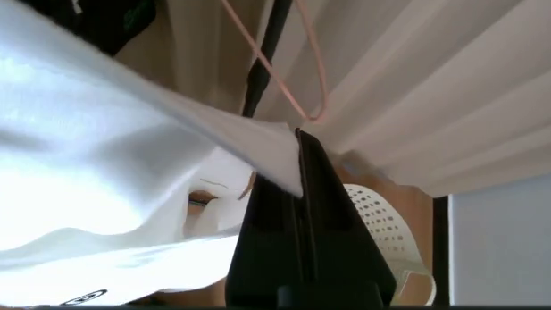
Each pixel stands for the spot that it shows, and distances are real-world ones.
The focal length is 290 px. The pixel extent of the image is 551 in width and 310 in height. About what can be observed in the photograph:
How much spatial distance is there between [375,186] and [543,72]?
32.74 inches

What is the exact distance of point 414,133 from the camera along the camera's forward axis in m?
0.896

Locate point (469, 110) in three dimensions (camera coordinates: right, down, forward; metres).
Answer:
(0.488, -0.112, 0.726)

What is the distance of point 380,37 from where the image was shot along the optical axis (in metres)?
0.573

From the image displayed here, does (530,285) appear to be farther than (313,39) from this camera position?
Yes

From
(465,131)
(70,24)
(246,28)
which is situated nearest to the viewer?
(70,24)

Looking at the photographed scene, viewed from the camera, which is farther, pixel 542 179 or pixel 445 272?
pixel 445 272

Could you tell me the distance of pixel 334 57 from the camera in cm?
67.1

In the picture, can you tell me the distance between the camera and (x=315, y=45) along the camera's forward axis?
0.645 meters

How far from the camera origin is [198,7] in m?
0.617

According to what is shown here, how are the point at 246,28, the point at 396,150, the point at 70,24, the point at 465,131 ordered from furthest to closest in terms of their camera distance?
1. the point at 396,150
2. the point at 465,131
3. the point at 246,28
4. the point at 70,24

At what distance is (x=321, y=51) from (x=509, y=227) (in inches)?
36.28

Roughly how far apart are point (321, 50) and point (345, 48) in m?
0.066

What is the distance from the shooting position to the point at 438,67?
1.950 ft

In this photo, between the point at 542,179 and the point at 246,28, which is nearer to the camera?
the point at 246,28

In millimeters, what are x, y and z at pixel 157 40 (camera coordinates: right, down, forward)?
(-293, -285, 712)

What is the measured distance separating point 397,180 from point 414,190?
113 millimetres

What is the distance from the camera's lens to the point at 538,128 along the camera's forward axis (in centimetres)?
73.7

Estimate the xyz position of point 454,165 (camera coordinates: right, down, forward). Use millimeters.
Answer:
(661, 40, 1068)

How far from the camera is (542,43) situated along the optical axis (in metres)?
0.504

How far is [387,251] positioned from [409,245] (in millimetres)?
113

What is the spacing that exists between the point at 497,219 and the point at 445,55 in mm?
807

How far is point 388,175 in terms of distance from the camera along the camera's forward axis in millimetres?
1305
